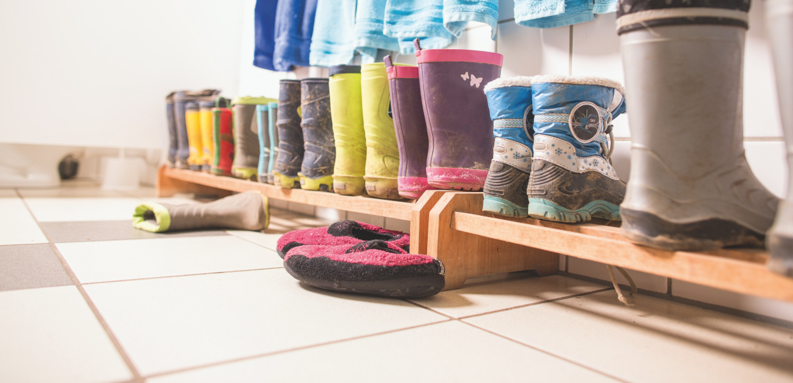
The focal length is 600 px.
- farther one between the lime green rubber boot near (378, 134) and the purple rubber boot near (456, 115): The lime green rubber boot.
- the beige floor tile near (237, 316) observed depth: 23.9 inches.
